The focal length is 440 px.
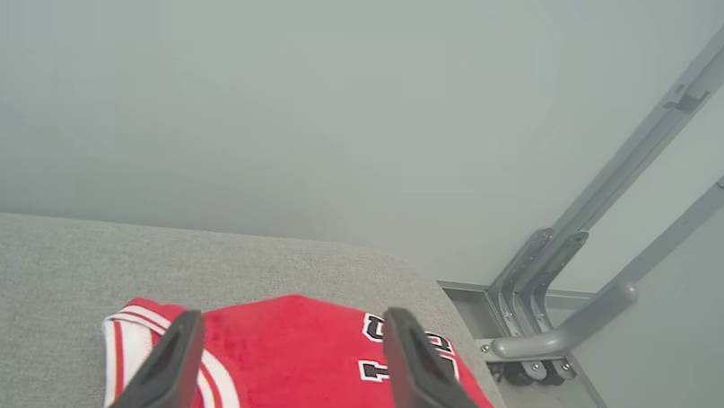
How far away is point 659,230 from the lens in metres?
0.74

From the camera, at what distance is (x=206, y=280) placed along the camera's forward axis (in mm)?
317

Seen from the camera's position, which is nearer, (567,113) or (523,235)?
(567,113)

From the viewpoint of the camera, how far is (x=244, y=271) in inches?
13.43

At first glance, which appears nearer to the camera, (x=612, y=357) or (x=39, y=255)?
(x=39, y=255)

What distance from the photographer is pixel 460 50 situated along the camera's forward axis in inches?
22.42

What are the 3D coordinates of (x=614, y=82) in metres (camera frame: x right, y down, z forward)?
(0.328, -0.158, 0.658)

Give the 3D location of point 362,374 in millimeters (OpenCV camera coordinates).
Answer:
(0, 88, 226)

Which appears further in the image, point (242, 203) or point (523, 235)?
point (523, 235)

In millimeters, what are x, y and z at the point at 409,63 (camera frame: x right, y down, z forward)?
(54, -166, 563)

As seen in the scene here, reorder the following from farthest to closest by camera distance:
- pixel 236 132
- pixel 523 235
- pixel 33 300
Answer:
pixel 523 235 > pixel 236 132 > pixel 33 300

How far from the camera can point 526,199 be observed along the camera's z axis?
78.3 centimetres

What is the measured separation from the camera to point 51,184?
1.798ft

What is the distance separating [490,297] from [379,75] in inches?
22.79

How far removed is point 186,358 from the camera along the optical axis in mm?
82

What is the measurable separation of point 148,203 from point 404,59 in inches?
15.59

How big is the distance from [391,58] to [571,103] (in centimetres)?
27.2

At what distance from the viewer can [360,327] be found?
25.6cm

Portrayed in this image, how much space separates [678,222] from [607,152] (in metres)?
0.14

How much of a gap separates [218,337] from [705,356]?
71.5 centimetres

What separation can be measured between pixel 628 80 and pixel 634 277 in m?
0.31

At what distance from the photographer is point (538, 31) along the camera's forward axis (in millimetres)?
579

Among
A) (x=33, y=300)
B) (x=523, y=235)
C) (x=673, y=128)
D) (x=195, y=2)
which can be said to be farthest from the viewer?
(x=523, y=235)
